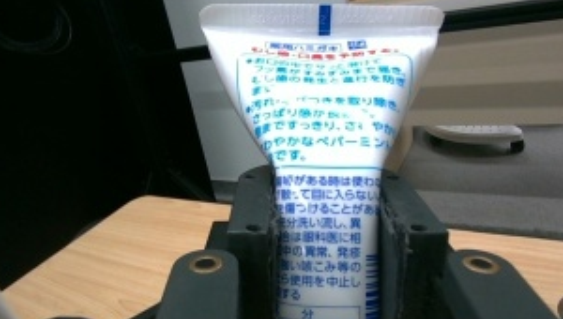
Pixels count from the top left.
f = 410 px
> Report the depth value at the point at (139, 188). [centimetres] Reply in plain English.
The point at (139, 188) lies at roughly 154.6 centimetres from the camera.
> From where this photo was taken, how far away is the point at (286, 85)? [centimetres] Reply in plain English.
The point at (286, 85) has a depth from the camera of 9.6 centimetres.
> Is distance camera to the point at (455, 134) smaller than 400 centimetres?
yep
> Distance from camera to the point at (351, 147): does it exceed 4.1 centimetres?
yep
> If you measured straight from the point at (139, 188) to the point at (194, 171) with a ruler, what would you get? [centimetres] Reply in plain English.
In the real scene, the point at (139, 188) and the point at (194, 171) are separated by 21.4 centimetres, point to point.
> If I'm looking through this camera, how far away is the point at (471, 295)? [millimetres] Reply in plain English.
The range from the camera to the point at (471, 295) is 63 millimetres.
